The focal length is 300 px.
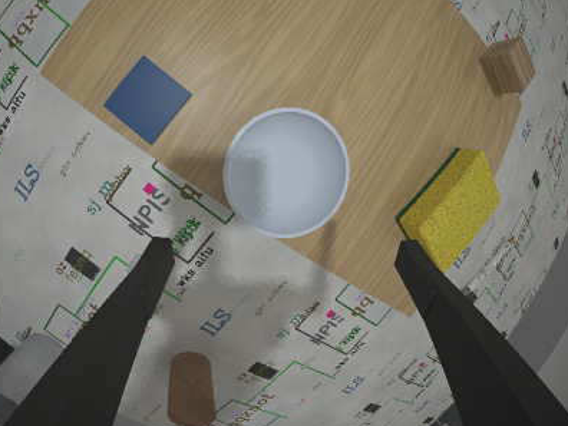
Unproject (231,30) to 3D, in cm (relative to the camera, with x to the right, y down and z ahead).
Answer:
(-3.7, -13.3, 19.0)

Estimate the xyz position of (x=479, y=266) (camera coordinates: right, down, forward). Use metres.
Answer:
(0.256, 0.077, 0.336)

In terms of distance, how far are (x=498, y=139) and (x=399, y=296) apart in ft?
0.71

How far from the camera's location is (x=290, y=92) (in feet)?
0.70

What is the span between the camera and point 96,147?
0.19m

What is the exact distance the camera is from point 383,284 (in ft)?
0.95

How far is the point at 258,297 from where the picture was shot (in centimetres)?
25.5

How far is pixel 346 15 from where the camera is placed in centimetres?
21.0

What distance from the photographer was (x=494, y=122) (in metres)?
0.28

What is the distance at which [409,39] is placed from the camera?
0.23m

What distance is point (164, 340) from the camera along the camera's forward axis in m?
0.24

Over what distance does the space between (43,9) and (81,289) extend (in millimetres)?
237
